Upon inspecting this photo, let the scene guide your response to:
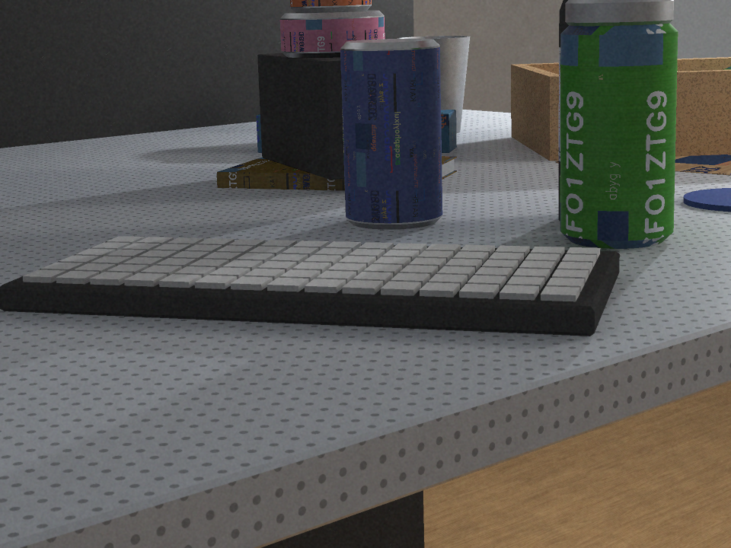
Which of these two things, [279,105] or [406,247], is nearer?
[406,247]

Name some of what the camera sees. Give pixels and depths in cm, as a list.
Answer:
- can (327, 32): 102.8 cm
- jar (617, 122): 76.0 cm

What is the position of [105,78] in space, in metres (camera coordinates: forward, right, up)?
(1.474, -0.293, 0.221)

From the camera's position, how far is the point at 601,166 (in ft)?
2.519

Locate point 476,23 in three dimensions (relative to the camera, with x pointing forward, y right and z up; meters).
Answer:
(5.337, 0.452, 1.020)

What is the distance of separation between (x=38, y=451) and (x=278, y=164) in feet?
2.174

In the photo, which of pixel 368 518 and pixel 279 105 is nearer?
pixel 279 105

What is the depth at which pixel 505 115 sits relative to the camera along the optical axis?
63.07 inches

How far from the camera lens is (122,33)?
1480 millimetres

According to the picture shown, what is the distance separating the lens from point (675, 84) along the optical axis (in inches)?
30.43

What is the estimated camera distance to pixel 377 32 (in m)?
1.048

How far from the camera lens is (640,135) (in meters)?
0.761

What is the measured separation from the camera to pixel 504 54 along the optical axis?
5492 mm

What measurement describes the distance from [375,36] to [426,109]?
21.3cm

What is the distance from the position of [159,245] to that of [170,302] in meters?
0.113

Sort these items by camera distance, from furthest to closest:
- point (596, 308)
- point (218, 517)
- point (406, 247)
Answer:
1. point (406, 247)
2. point (596, 308)
3. point (218, 517)

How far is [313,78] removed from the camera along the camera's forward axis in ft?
3.331

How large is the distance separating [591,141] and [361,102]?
16.2 cm
